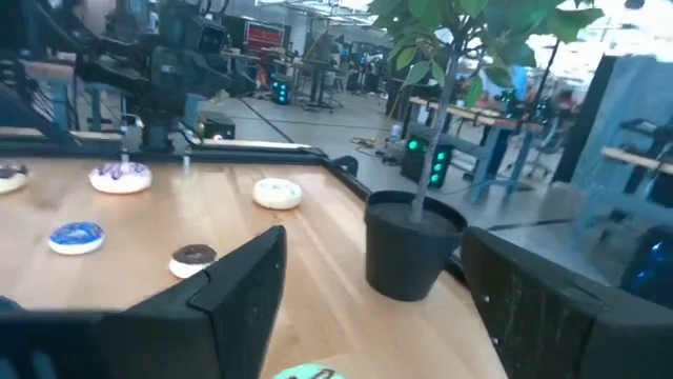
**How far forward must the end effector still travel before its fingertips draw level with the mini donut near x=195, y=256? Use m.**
0.236 metres more.

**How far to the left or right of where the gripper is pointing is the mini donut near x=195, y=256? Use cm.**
Close to 17.1 centimetres to the left.

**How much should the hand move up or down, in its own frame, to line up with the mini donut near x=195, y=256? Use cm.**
Move 14.9 centimetres down.

